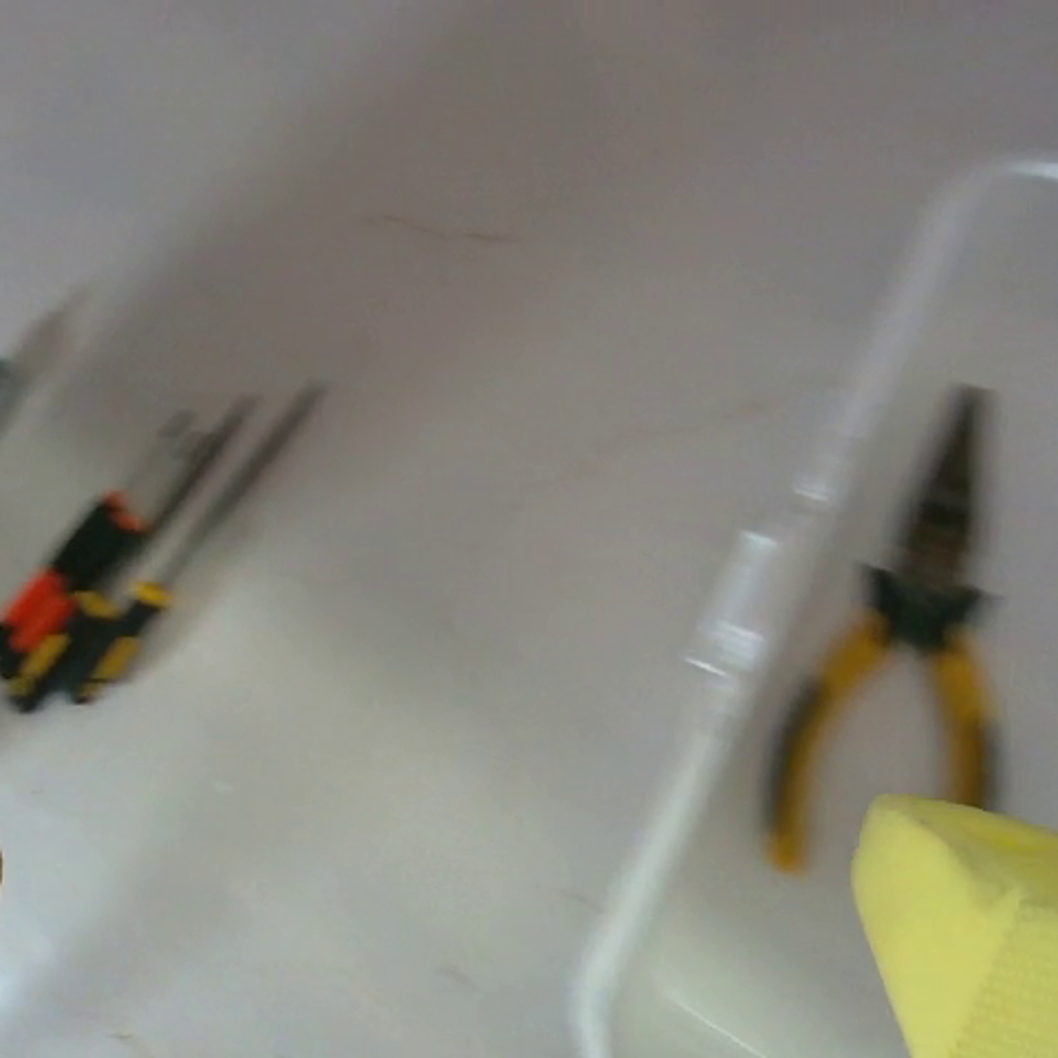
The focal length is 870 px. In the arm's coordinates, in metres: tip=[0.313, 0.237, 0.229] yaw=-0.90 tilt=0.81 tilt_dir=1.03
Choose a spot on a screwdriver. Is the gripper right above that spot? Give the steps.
Screwdriver: pixel (106, 649)
Spot straight below the gripper: (645, 800)
Gap right in the image ≈ -0.220 m
Gap up in the image ≈ 0.059 m
Image right, in the arm's axes = (cos(yaw), sin(yaw)) = (cos(-0.90), sin(-0.90)) = (0.622, -0.783)
Image up, in the arm's axes = (-sin(yaw), cos(yaw)) = (0.783, 0.622)
Move = gap right × image right + gap up × image up = -0.220 × (0.622, -0.783) + 0.059 × (0.783, 0.622) = (-0.091, 0.209) m
Target = tip + move = (0.313, 0.237) + (-0.091, 0.209) = (0.222, 0.446) m
Distance to move = √((-0.091)² + 0.209²) = 0.228 m
Lined up (within 0.02 m)? 0.228 ≥ 0.02, so no
